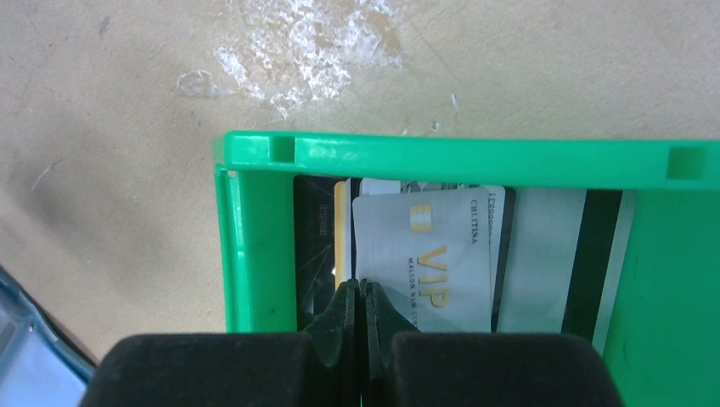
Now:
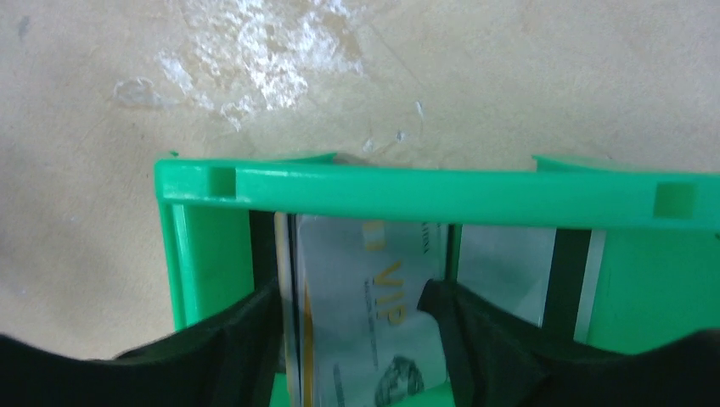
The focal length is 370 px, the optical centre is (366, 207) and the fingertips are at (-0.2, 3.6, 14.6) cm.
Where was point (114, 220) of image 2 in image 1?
[170, 199]
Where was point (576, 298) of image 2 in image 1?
[599, 285]
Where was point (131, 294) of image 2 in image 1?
[181, 267]
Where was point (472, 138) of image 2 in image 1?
[504, 129]
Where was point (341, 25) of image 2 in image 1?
[384, 23]
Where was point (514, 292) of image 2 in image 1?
[546, 273]
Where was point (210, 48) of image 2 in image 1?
[264, 44]
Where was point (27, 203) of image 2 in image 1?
[97, 181]
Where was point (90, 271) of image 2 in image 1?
[147, 245]
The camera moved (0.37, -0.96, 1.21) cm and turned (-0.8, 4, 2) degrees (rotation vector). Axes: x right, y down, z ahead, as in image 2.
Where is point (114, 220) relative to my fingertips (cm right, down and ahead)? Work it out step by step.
In image 1: (170, 199)
Lens distortion: small, but the point shifts too little to triangulate reliably
Depth by eye ≈ 18.0 cm
Right of the camera ≈ -12.4 cm
Down from the camera ≈ 0.7 cm
From the fingertips = (right, down, depth) - fingertips = (-12.4, 0.7, 18.0) - (-0.2, 3.6, 14.6) = (-12.2, -2.9, 3.4) cm
Between the fingers? no
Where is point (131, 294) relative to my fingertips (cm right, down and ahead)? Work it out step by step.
In image 1: (181, 267)
Lens distortion: small
With the camera's turn undone = (181, 267) rotated by (0.8, -4, -2) degrees = (150, 271)
Disparity in y = 271 - 294 = -23 px
Pixels from centre = 271 - 207 = 64 px
Depth = (focal length · move down - pixels from centre · move ahead) / disparity = (370 · (-0.96) - 64 · 1.21) / (-23) = (-355.2 - 77.44) / (-23) = -432.64 / (-23) = 18.8 cm
Right of the camera ≈ -12.1 cm
Down from the camera ≈ 4.5 cm
From the fingertips = (right, down, depth) - fingertips = (-12.1, 4.5, 18.8) - (-0.2, 3.6, 14.6) = (-11.9, 0.9, 4.2) cm
Between the fingers? no
